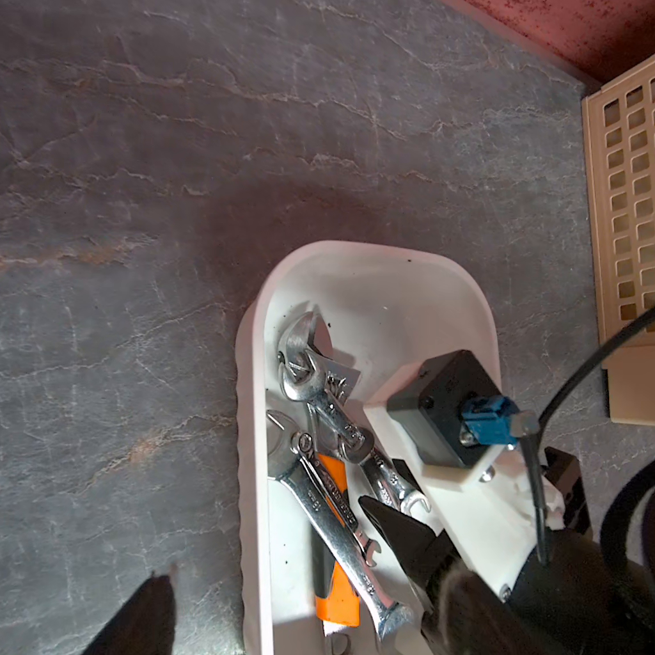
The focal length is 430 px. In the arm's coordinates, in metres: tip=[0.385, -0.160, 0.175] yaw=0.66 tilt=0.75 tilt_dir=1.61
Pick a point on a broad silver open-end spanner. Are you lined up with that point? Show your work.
Broad silver open-end spanner: at (390, 613)
Going straight down, the gripper lands at: (171, 482)
Error right in the picture ≈ 0.131 m
Error up in the picture ≈ -0.083 m
Picture right, in the arm's axes = (cos(yaw), sin(yaw)) = (cos(0.66), sin(0.66)) = (0.790, 0.613)
Picture up, in the arm's axes = (-sin(yaw), cos(yaw)) = (-0.613, 0.790)
Move = error right × picture right + error up × picture up = 0.131 × (0.790, 0.613) + (-0.083) × (-0.613, 0.790) = (0.154, 0.015) m
Goal = tip + move = (0.385, -0.160) + (0.154, 0.015) = (0.539, -0.145) m
Length of the move = √(0.154² + 0.015²) = 0.155 m
Lined up (within 0.02 m)? 0.155 ≥ 0.02, so no
